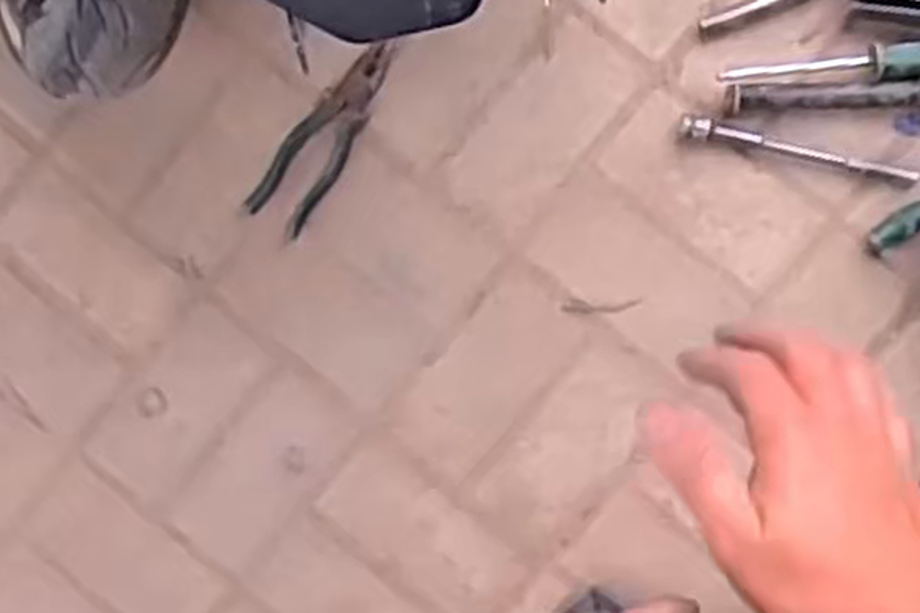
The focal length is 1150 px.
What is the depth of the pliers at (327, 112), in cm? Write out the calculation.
Edge pixels: (370, 45), (260, 210)
Physical size parallel to the image plane ≈ 17.4 cm
Size in the image = √((370 − 260)² + (210 − 45)²) = 198 px
Depth = focal length × physical size ÷ size in the image = 1150 × 17.4 ÷ 198 = 101.1 cm
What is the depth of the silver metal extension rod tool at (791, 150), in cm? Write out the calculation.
Edge pixels: (679, 124), (918, 173)
Physical size parallel to the image plane ≈ 20.6 cm
Size in the image = √((918 − 679)² + (173 − 124)²) = 244 px
Depth = focal length × physical size ÷ size in the image = 1150 × 20.6 ÷ 244 = 97.1 cm
